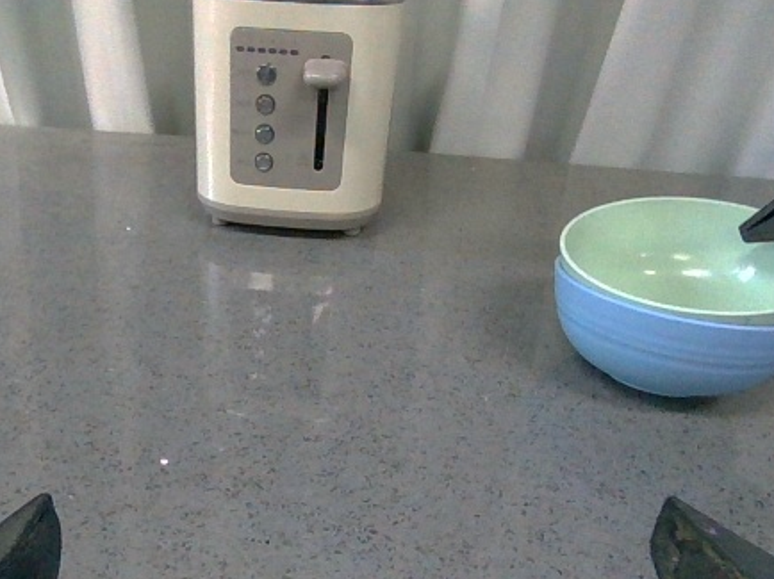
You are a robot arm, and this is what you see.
<question>gripper pushed 10 centimeters where it points... still short of the green bowl near x=673, y=255?
1: Yes
2: No</question>
<answer>1</answer>
<question>Do you know how far the fingertips are from the blue bowl near x=666, y=353?
1: 125.7 centimeters
2: 30.0 centimeters
3: 61.4 centimeters</question>
<answer>2</answer>
<question>Give the horizontal offset in the image from the fingertips to the green bowl near x=673, y=255.
1: right by 22.9 centimeters
2: left by 22.9 centimeters</question>
<answer>1</answer>
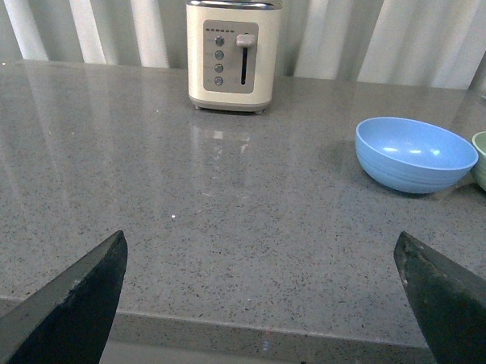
<question>gripper pushed 10 centimeters where it points... still short of the blue bowl near x=413, y=156?
1: No
2: Yes</question>
<answer>2</answer>
<question>Do you know how far the fingertips are from the green bowl near x=479, y=174?
1: 25.1 centimeters
2: 39.9 centimeters
3: 63.4 centimeters</question>
<answer>2</answer>
<question>Give the horizontal offset in the image from the fingertips to the blue bowl near x=413, y=156.
1: left by 24.1 centimeters
2: right by 24.1 centimeters</question>
<answer>2</answer>
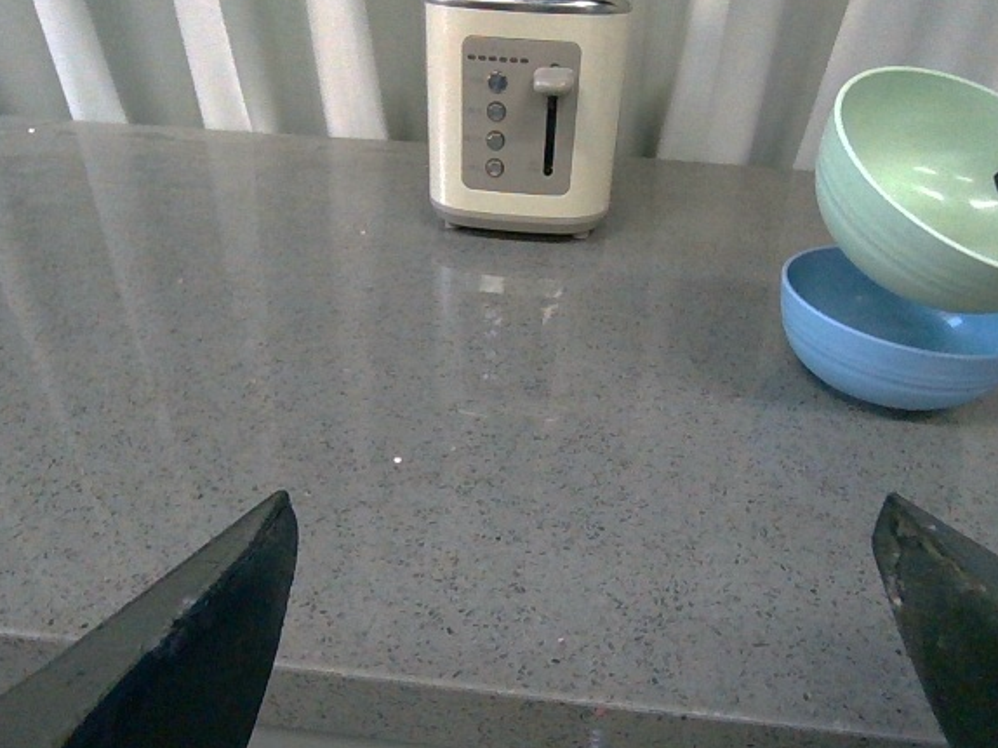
<question>gripper pushed 20 centimeters where it points... still short of the green bowl near x=918, y=140?
1: Yes
2: No</question>
<answer>1</answer>
<question>Do you know how far the fingertips are from the blue bowl near x=891, y=352?
1: 29.8 centimeters
2: 68.9 centimeters
3: 45.3 centimeters</question>
<answer>1</answer>
<question>Give the horizontal offset in the image from the fingertips to the green bowl near x=918, y=140.
1: left by 21.8 centimeters
2: right by 21.8 centimeters</question>
<answer>2</answer>
